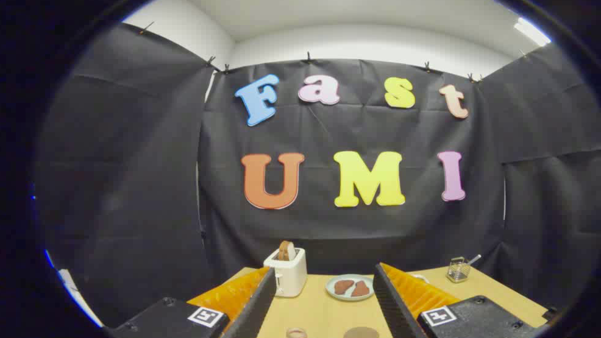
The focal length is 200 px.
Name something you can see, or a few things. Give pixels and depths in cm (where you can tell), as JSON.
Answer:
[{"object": "white toaster", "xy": [288, 273], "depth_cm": 57.8}, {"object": "wooden table", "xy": [323, 313], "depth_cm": 46.2}, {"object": "small clear container", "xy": [458, 269]}, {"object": "pale plate", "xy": [331, 291], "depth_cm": 58.9}, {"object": "round brown coaster", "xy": [360, 336], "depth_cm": 32.2}]

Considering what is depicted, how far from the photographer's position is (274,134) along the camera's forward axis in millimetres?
1027

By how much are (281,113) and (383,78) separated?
25.08 inches

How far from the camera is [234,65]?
123.5 centimetres

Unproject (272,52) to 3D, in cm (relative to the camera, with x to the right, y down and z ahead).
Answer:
(-23.5, -99.0, 121.1)

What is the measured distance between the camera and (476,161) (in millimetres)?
826

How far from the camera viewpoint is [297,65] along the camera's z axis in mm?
1094

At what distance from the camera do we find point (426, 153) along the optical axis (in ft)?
2.927

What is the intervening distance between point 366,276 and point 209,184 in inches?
36.40

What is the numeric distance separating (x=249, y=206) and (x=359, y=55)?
50.24 inches

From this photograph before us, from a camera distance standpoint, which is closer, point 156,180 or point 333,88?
point 156,180

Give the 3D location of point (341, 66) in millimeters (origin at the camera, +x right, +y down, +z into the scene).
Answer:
(222, -730, 1048)

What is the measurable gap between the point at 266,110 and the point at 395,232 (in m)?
0.995

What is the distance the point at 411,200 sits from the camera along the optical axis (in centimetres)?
85.9

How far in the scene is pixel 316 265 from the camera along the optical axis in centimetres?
86.8

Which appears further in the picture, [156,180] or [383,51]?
[383,51]

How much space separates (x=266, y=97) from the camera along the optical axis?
42.34 inches
